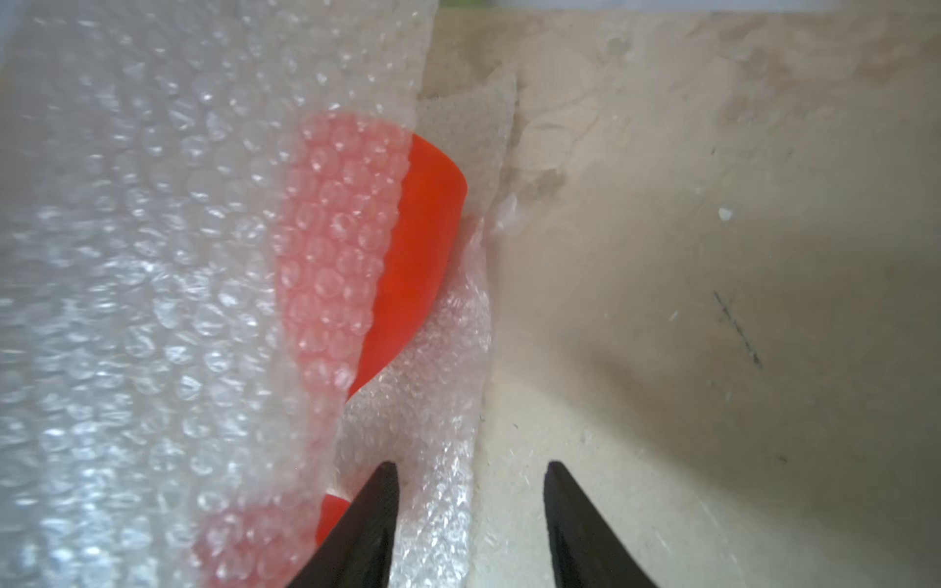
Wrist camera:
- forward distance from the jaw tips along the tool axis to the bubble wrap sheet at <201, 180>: 2.2 centimetres
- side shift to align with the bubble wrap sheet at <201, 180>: 6.7 centimetres to the left
